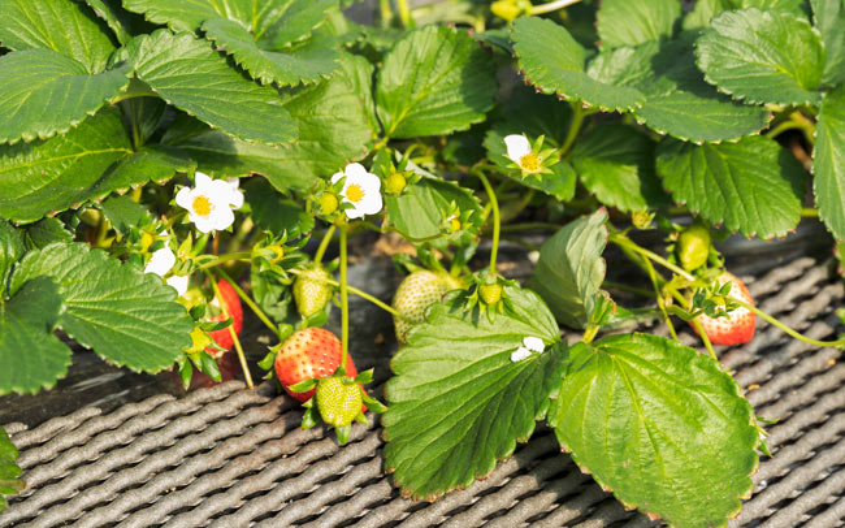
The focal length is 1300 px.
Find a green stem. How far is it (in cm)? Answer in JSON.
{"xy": [343, 301], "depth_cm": 55.6}
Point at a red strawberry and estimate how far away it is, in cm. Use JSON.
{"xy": [310, 359], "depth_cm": 54.1}
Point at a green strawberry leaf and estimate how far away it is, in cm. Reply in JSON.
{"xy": [468, 393], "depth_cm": 53.4}
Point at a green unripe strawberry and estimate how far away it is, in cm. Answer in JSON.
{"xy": [419, 298], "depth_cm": 57.8}
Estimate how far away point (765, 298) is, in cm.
62.5
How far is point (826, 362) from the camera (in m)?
0.60
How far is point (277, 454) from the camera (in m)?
0.53
